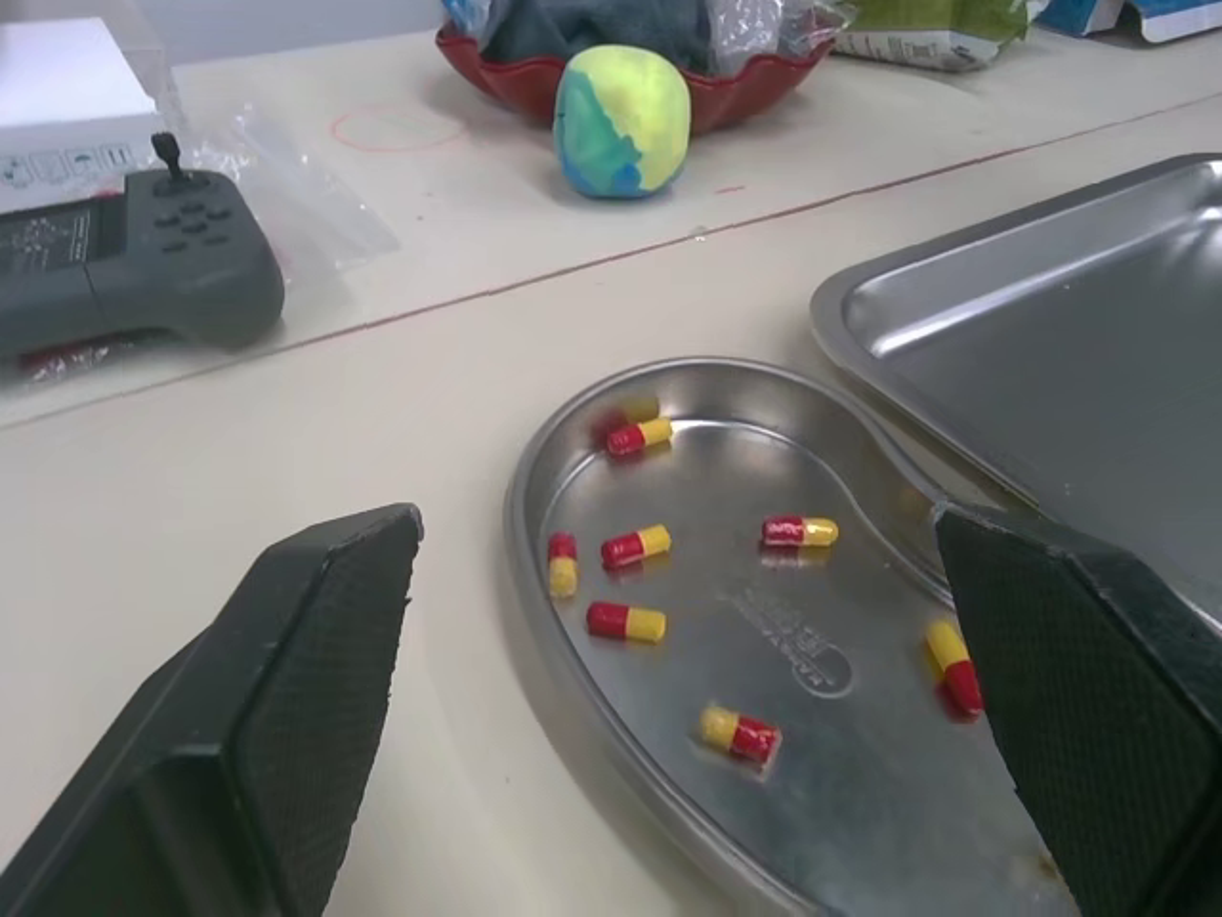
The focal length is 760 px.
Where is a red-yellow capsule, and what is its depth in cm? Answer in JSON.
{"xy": [608, 619], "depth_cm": 18.5}
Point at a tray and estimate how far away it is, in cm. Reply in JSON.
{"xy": [884, 810], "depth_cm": 15.6}
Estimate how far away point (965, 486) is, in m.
0.212
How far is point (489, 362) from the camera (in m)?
0.272
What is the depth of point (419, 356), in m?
0.275
